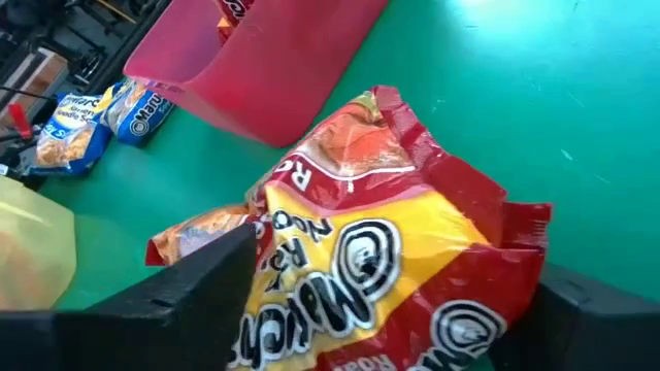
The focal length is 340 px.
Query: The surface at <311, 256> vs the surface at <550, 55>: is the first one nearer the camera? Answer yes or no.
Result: yes
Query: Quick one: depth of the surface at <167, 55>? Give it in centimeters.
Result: 23.2 cm
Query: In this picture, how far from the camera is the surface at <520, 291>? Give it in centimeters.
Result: 6.5 cm
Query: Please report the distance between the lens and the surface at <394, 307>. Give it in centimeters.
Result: 7.1 cm
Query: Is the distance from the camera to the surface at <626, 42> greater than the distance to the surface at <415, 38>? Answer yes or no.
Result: no
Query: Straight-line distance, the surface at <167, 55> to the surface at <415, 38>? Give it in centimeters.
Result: 16.7 cm
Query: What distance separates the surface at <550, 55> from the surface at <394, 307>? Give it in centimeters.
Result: 12.3 cm
